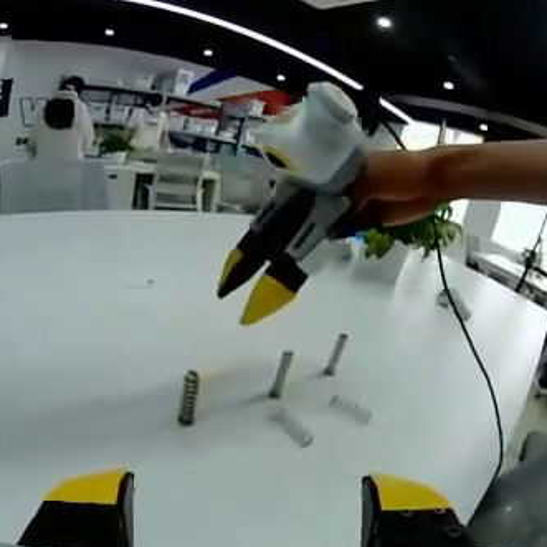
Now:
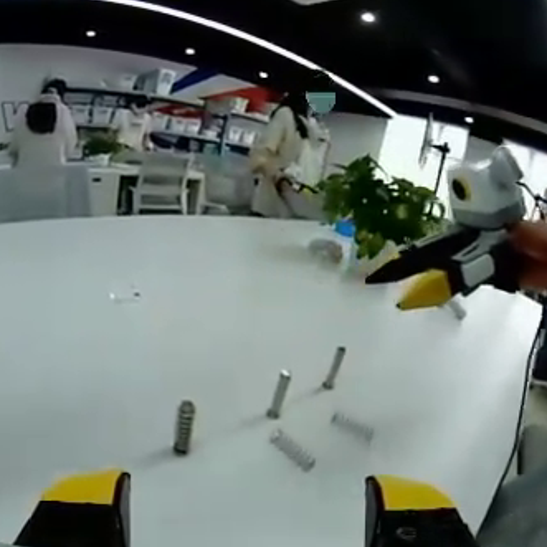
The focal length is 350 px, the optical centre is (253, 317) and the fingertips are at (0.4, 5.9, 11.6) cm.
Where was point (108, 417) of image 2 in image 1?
[117, 390]
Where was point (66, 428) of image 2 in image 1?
[76, 400]
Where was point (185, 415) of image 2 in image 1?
[191, 384]
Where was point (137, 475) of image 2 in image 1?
[142, 455]
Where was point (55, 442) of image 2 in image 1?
[64, 413]
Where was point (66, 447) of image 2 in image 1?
[75, 417]
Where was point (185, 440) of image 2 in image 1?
[190, 410]
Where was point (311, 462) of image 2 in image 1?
[309, 439]
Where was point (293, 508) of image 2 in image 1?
[289, 480]
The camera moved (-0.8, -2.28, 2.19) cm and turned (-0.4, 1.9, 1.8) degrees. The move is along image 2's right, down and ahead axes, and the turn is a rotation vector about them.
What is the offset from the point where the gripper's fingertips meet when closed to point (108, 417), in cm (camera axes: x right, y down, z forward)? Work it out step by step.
In image 1: (117, 390)
Lens distortion: too large to triangulate
Estimated depth ≈ 31.7 cm
Right of the camera ≈ -14.4 cm
Down from the camera ≈ 9.9 cm
From the fingertips = (right, down, depth) - fingertips = (-14.4, 9.9, 31.7) - (0.4, 5.9, 11.6) = (-14.8, 4.0, 20.1) cm
Between the fingers? no
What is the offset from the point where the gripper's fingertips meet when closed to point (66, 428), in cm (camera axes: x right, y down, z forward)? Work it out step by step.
In image 1: (76, 400)
Lens distortion: too large to triangulate
Estimated depth ≈ 28.8 cm
Right of the camera ≈ -17.8 cm
Down from the camera ≈ 10.6 cm
From the fingertips = (right, down, depth) - fingertips = (-17.8, 10.6, 28.8) - (0.4, 5.9, 11.6) = (-18.2, 4.7, 17.2) cm
Between the fingers? no
